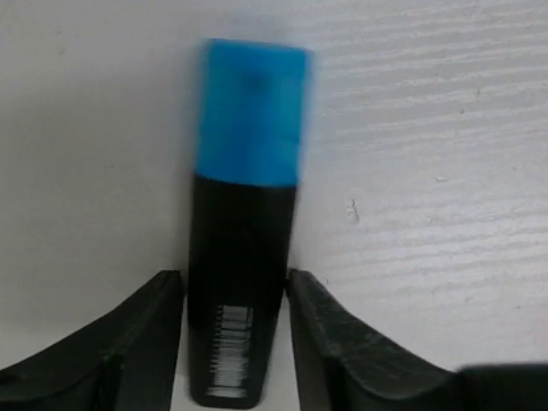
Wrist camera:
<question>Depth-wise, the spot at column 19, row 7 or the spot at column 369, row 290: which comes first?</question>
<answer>The spot at column 19, row 7 is in front.</answer>
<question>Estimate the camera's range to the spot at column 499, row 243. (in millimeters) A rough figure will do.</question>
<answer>150 mm from the camera.</answer>
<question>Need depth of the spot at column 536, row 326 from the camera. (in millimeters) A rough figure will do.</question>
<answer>Depth: 160 mm.</answer>
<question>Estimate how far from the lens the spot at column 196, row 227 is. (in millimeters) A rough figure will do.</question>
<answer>Estimated at 137 mm.</answer>
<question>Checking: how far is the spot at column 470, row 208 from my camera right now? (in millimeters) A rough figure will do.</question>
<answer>Depth: 146 mm.</answer>
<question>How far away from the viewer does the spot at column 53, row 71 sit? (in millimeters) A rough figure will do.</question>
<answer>Approximately 128 mm.</answer>
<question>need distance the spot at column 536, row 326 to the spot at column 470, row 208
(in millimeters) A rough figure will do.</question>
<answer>Best guess: 47 mm.</answer>
